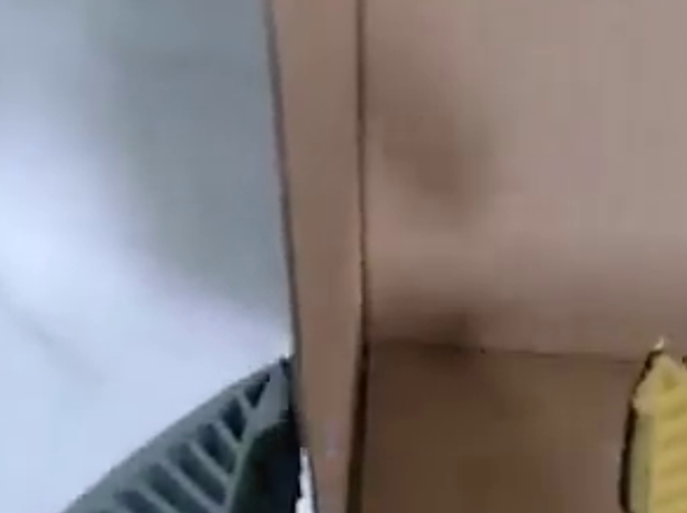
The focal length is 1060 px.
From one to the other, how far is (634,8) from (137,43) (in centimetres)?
6.7

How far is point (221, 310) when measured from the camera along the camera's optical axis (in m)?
0.165

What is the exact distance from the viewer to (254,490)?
0.359 ft

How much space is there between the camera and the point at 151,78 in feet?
0.478

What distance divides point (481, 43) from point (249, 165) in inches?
1.47

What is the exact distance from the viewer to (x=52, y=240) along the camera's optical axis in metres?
0.160

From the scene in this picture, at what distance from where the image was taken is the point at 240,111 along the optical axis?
0.486 feet

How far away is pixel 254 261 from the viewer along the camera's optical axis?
0.161m

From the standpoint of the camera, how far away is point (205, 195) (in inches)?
6.12

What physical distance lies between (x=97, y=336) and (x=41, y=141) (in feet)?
0.112

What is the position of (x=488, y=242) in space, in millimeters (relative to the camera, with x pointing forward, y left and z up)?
(155, -21, 2)

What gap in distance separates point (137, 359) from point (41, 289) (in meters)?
0.019

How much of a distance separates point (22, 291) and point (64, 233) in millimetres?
13

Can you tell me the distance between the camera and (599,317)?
159 mm

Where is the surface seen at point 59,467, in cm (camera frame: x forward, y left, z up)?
(18.4, 4.8, -3.6)

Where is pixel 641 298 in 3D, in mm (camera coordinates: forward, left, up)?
(160, -45, -6)

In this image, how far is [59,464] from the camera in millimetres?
184
